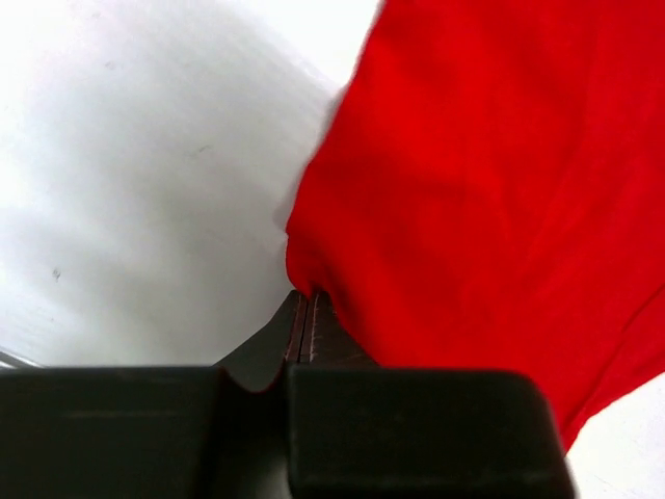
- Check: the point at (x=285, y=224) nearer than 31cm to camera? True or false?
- true
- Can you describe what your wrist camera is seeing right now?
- A piece of plain red fabric lies on a pale, slightly marked surface, filling much of the right side of the view. My dark gripper is at the bottom, with its fingertips close together at the edge of the fabric.
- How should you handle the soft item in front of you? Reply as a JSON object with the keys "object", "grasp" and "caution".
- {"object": "red fabric", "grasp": "pinch an edge or fold between the fingertips", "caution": "lift slowly so it does not slip out or snag"}
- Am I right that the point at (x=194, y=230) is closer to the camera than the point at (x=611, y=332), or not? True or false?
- true
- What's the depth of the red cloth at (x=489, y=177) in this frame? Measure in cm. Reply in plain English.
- The range from the camera to the red cloth at (x=489, y=177) is 13cm.
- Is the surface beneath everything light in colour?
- Yes, it's whitish.
